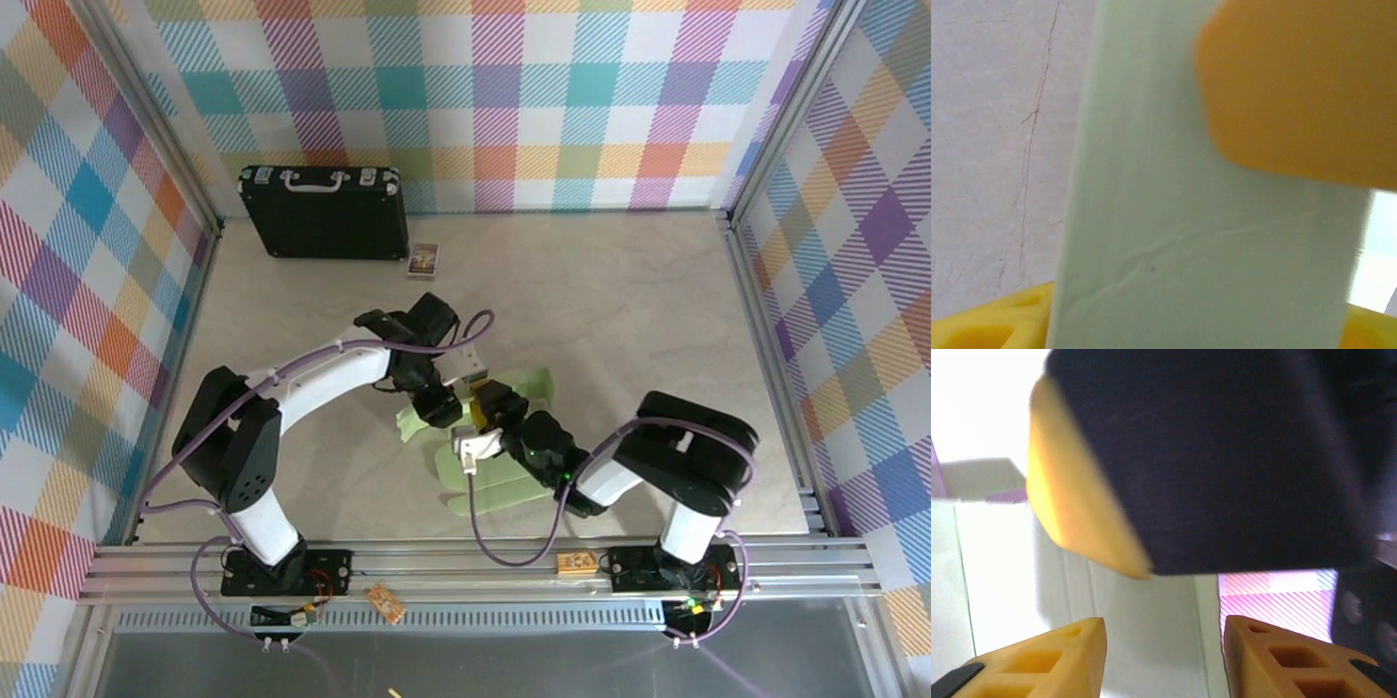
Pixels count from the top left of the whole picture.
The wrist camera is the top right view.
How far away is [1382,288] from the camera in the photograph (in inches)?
7.26

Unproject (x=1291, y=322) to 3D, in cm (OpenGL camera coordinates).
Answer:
(1.7, -2.0, -5.4)

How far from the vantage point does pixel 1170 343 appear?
0.177ft

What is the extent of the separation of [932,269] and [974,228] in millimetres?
23

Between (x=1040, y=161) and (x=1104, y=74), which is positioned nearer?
(x=1104, y=74)

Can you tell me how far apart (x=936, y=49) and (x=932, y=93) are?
1.6cm

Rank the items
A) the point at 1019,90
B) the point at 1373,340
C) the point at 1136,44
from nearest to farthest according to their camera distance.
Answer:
the point at 1136,44 → the point at 1373,340 → the point at 1019,90

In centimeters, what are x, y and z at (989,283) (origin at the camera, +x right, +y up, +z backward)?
(-7.0, -4.4, -15.8)

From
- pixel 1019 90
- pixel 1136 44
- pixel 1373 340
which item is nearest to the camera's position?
pixel 1136 44

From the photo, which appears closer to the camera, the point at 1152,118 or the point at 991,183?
the point at 1152,118

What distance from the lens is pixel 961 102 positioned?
142mm

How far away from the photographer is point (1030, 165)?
150mm

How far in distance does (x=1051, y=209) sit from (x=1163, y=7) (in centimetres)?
12.3

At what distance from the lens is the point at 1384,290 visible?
185 mm

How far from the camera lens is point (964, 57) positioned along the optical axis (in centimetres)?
13.9

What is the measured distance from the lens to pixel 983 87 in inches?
5.60

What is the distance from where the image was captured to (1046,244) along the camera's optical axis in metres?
0.16

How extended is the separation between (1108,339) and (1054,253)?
11.2cm

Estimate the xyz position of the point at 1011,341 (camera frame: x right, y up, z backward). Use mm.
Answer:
(-25, -27, -65)

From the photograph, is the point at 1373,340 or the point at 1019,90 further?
the point at 1019,90

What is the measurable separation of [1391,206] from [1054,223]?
0.15 meters

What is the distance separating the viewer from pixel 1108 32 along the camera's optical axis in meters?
0.05

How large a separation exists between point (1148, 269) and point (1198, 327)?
0.01 metres
